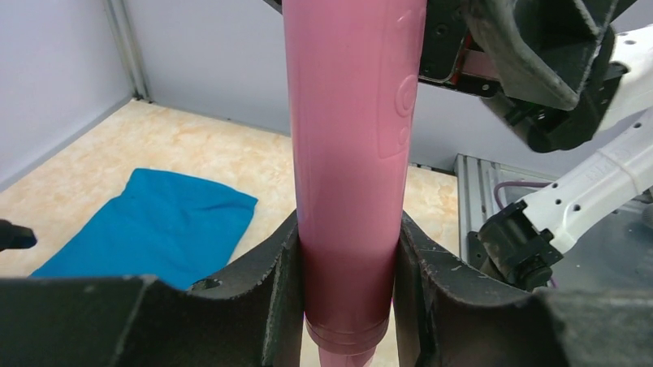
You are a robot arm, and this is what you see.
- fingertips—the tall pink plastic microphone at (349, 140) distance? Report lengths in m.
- about 0.07 m
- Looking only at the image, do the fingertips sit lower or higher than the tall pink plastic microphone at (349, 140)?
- lower
